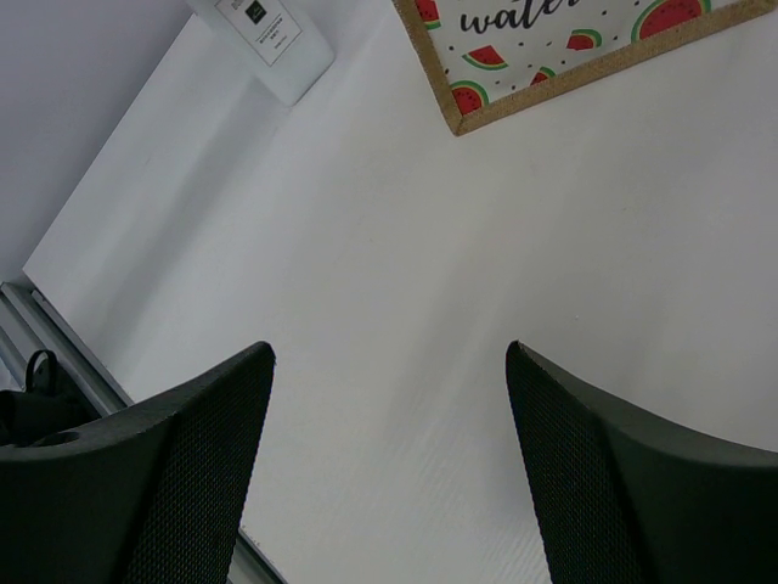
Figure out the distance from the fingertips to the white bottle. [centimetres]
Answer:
~39.8 cm
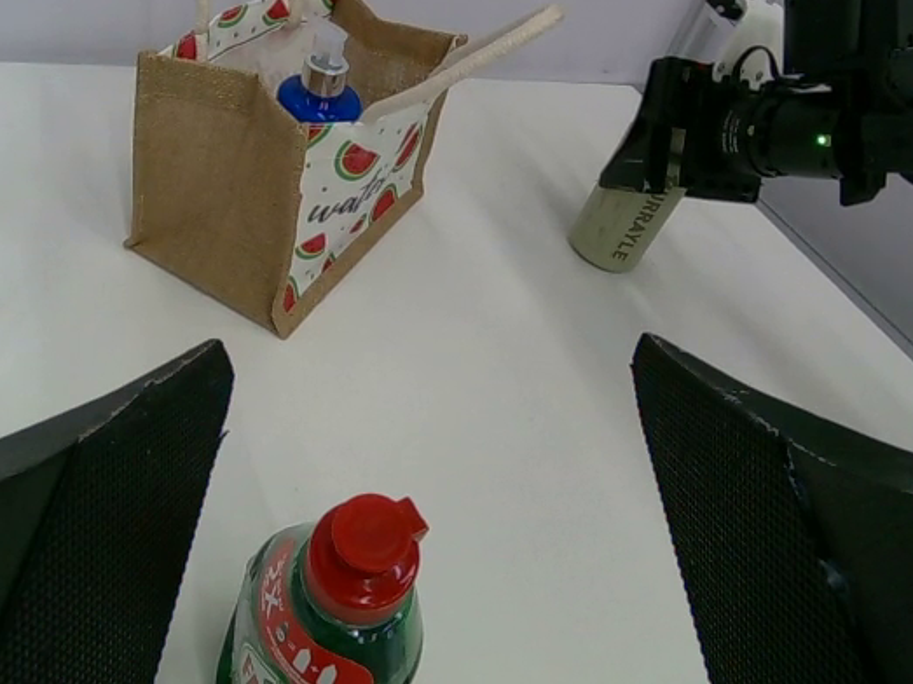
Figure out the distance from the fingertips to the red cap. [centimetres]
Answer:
~5.9 cm
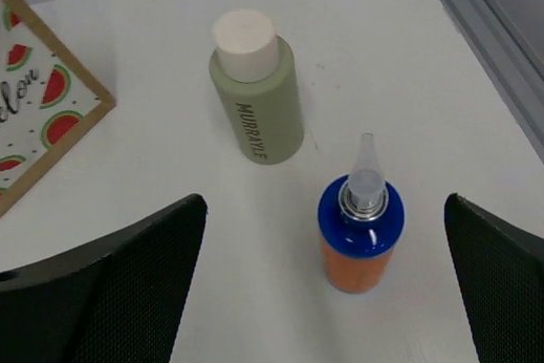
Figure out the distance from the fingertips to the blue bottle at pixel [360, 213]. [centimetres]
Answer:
~8.2 cm
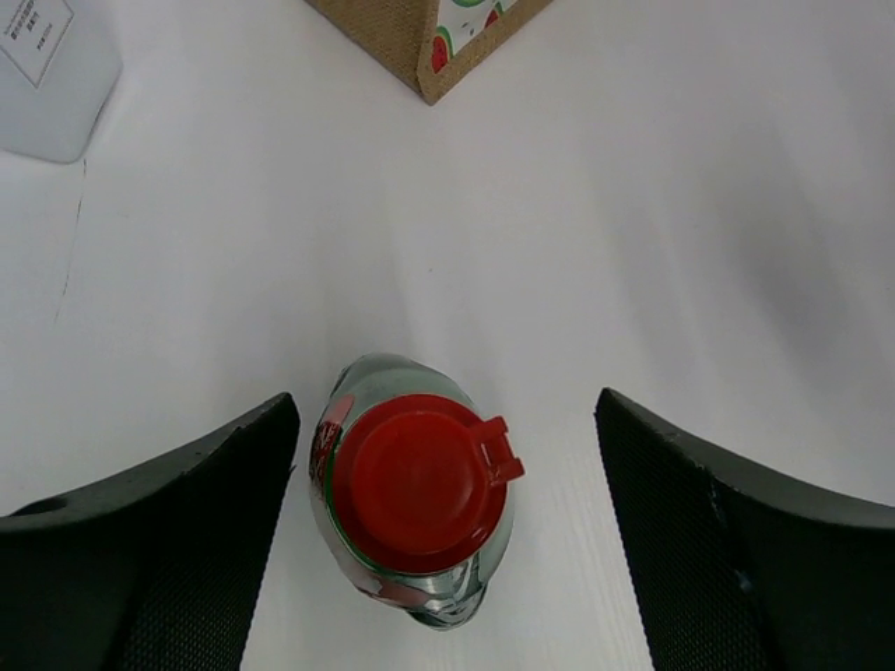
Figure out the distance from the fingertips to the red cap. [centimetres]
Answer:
~6.4 cm
